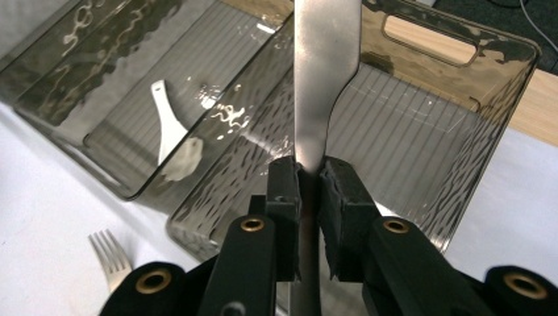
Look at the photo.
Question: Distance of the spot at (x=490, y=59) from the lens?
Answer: Approximately 234 millimeters.

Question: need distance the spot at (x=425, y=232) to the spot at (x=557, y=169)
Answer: Approximately 136 millimeters.

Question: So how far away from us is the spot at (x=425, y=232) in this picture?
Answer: Approximately 218 millimeters.

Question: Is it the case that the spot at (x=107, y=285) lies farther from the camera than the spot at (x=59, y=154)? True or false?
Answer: False.

